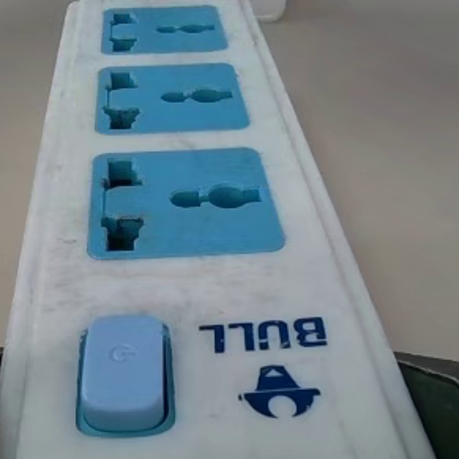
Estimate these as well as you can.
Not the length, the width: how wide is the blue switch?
1.2 cm
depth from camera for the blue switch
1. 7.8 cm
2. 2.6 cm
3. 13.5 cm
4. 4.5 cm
1. 7.8 cm
